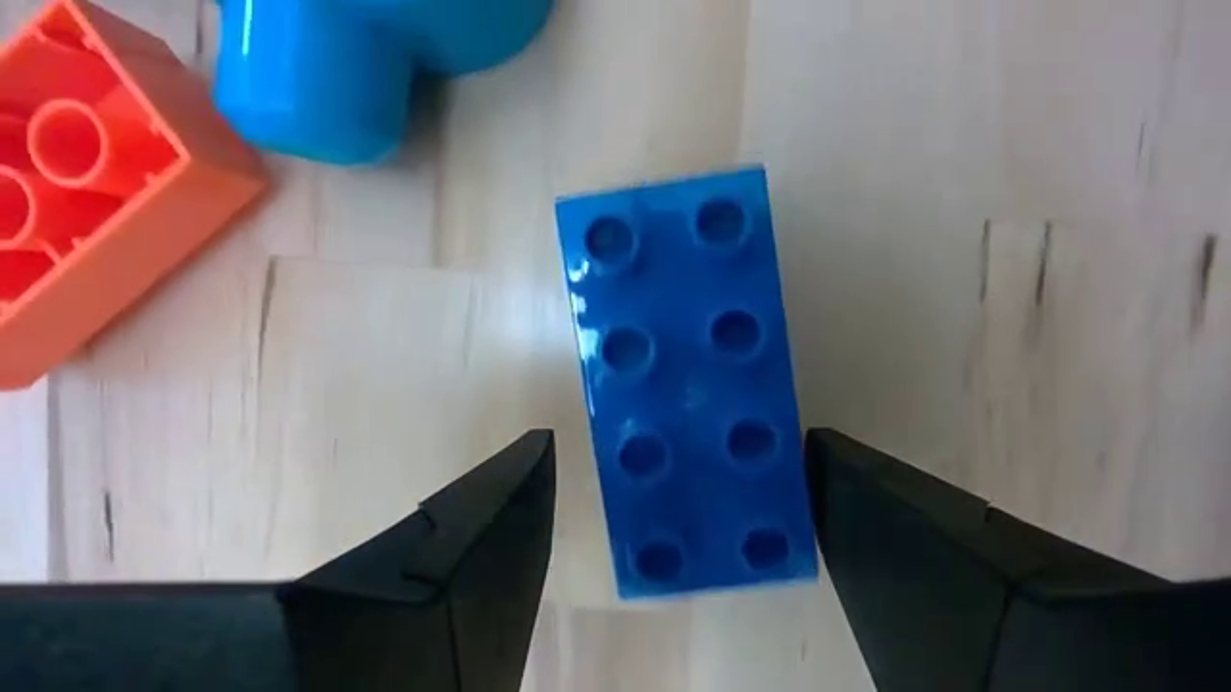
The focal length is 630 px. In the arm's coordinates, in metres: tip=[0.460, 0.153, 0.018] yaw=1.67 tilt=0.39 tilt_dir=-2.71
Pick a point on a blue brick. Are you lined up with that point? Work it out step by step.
Blue brick: pixel (687, 375)
Spot straight below the gripper: (678, 459)
Offset right in the picture ≈ 0.002 m
Offset up in the picture ≈ 0.015 m
Picture right, in the arm's axes = (cos(yaw), sin(yaw)) = (cos(1.67), sin(1.67)) = (-0.099, 0.995)
Picture up, in the arm's axes = (-sin(yaw), cos(yaw)) = (-0.995, -0.099)
Move = offset right × picture right + offset up × picture up = 0.002 × (-0.099, 0.995) + 0.015 × (-0.995, -0.099) = (-0.015, 0.001) m
New position = tip + move = (0.460, 0.153) + (-0.015, 0.001) = (0.445, 0.154) m
Distance to move = √((-0.015)² + 0.001²) = 0.015 m
Lined up (within 0.02 m)? 0.015 < 0.02, so yes
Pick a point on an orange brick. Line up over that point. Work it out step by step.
Orange brick: pixel (87, 183)
Spot straight below the gripper: (678, 459)
Offset right in the picture ≈ -0.090 m
Offset up in the picture ≈ 0.045 m
Picture right, in the arm's axes = (cos(yaw), sin(yaw)) = (cos(1.67), sin(1.67)) = (-0.099, 0.995)
Picture up, in the arm's axes = (-sin(yaw), cos(yaw)) = (-0.995, -0.099)
Move = offset right × picture right + offset up × picture up = -0.090 × (-0.099, 0.995) + 0.045 × (-0.995, -0.099) = (-0.036, -0.094) m
New position = tip + move = (0.460, 0.153) + (-0.036, -0.094) = (0.424, 0.059) m
Distance to move = √((-0.036)² + (-0.094)²) = 0.101 m
Lined up before the move (within 0.02 m)? 0.101 ≥ 0.02, so no
